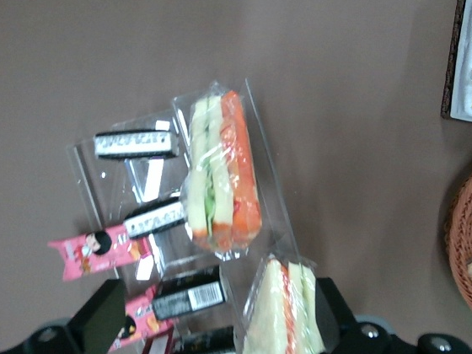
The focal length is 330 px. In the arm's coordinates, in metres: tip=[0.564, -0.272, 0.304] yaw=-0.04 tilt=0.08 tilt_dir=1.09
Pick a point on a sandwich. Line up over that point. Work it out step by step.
Sandwich: pixel (223, 206)
Where the gripper would land: (226, 240)
Error right in the image ≈ -0.001 m
Error up in the image ≈ 0.026 m
Image right, in the arm's axes = (cos(yaw), sin(yaw)) = (cos(-0.04), sin(-0.04)) = (0.999, -0.040)
Image up, in the arm's axes = (-sin(yaw), cos(yaw)) = (0.040, 0.999)
Move = error right · image right + error up · image up = -0.001 · (0.999, -0.040) + 0.026 · (0.040, 0.999) = (0.000, 0.026) m
Goal = tip + move = (0.564, -0.272) + (0.000, 0.026) = (0.564, -0.246) m
Length of the move = √(0.000² + 0.026²) = 0.026 m
Lined up already (within 0.02 m)? 0.026 ≥ 0.02, so no
